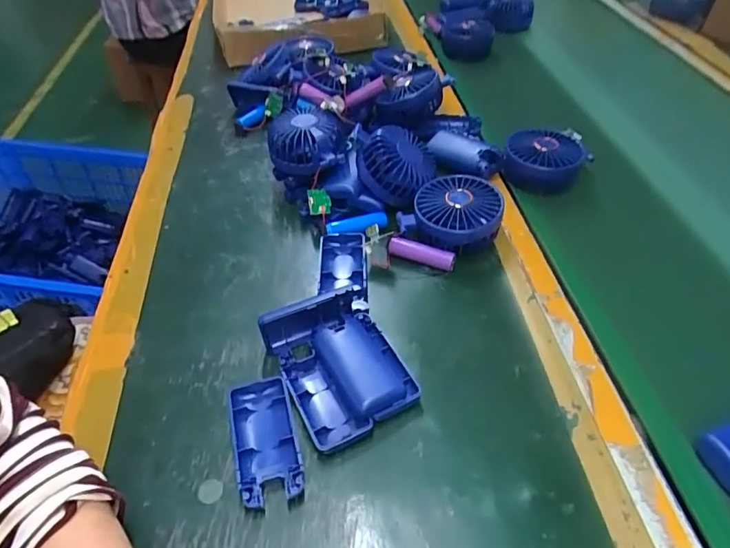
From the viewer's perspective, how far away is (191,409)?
390 mm

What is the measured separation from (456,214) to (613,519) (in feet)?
0.930

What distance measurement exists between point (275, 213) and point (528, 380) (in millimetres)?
323

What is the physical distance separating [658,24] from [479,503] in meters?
1.022

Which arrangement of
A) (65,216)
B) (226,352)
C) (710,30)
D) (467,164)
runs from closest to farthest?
1. (226,352)
2. (467,164)
3. (710,30)
4. (65,216)

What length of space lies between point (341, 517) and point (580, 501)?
16.0 cm

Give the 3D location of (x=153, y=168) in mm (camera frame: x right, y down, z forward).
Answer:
(-273, -137, 641)

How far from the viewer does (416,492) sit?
339 millimetres

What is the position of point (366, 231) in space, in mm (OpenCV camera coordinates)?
(2, -41, 478)

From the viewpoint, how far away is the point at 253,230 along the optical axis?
0.550 metres

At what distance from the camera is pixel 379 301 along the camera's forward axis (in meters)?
0.483

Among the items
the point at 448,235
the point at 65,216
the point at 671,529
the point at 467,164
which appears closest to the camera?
the point at 671,529

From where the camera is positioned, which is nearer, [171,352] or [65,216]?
[171,352]

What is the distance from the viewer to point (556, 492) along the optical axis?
1.100 ft

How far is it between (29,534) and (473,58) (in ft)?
2.949

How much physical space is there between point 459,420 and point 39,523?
27.2cm

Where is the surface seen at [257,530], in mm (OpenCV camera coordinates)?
(-71, 169, 327)

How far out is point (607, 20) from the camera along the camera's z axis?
3.288 ft

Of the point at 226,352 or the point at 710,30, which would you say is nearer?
the point at 226,352

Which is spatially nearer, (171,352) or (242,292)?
(171,352)

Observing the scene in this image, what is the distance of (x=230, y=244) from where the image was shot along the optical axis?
53.1 cm

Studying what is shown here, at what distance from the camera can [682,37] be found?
898 millimetres

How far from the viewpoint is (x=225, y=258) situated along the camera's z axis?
0.516 metres
